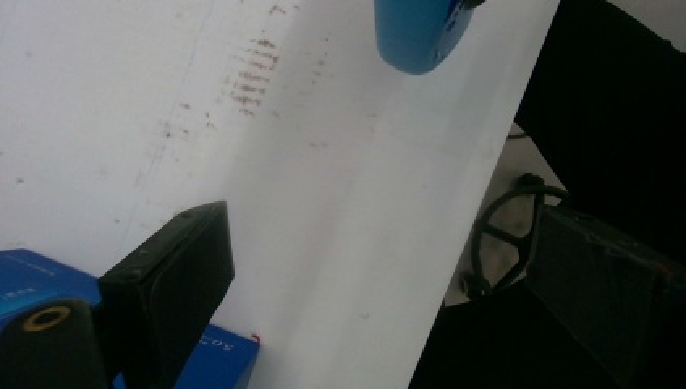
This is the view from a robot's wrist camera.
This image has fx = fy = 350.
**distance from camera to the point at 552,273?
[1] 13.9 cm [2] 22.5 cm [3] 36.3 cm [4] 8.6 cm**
[4]

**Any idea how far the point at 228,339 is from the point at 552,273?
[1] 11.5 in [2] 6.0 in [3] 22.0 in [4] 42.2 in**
[1]

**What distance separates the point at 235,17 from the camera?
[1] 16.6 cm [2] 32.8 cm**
[2]

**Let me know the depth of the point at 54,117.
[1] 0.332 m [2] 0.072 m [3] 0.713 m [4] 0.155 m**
[1]

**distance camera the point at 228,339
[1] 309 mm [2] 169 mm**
[1]

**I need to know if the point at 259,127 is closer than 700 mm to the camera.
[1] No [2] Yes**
[2]

